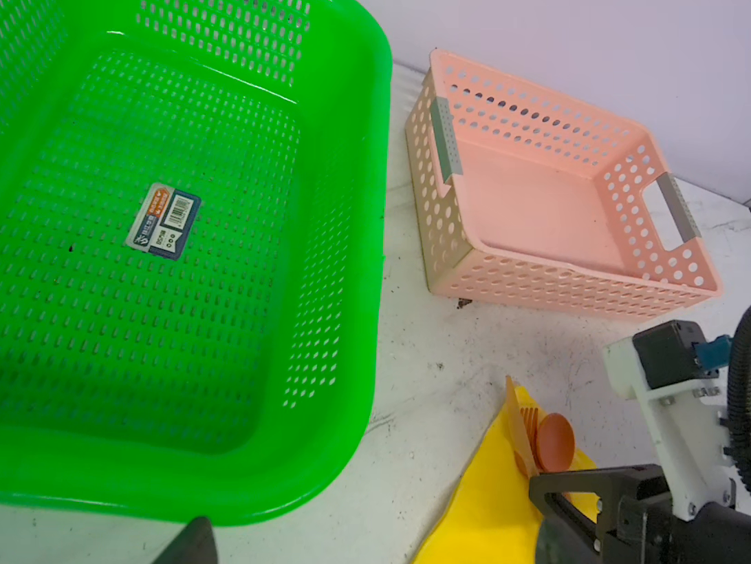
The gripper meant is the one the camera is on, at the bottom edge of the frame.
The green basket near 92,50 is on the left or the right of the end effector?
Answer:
left
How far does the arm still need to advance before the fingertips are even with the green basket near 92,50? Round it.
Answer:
14 in
